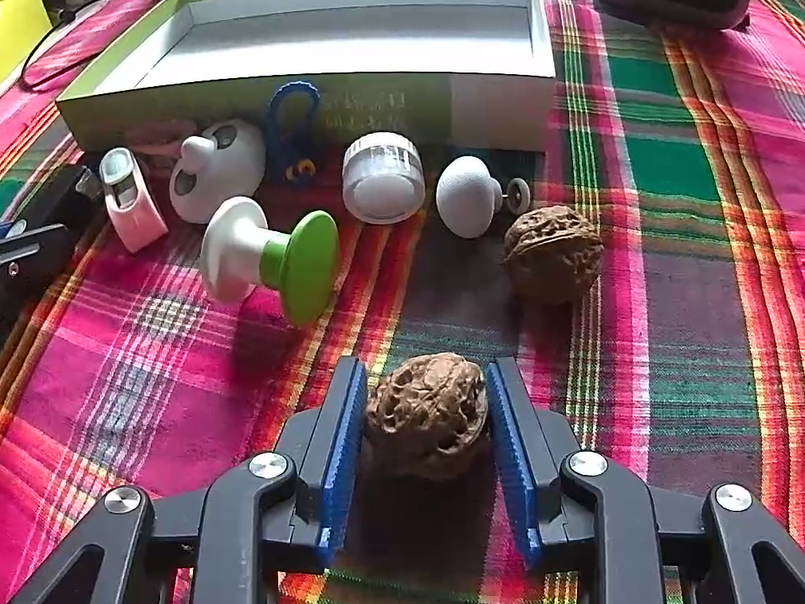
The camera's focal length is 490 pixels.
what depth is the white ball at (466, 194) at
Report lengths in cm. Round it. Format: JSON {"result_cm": 15}
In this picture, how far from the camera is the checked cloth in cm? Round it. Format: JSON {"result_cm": 13}
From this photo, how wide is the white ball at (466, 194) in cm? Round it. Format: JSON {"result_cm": 2}
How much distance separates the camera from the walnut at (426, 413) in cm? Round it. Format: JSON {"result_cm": 10}
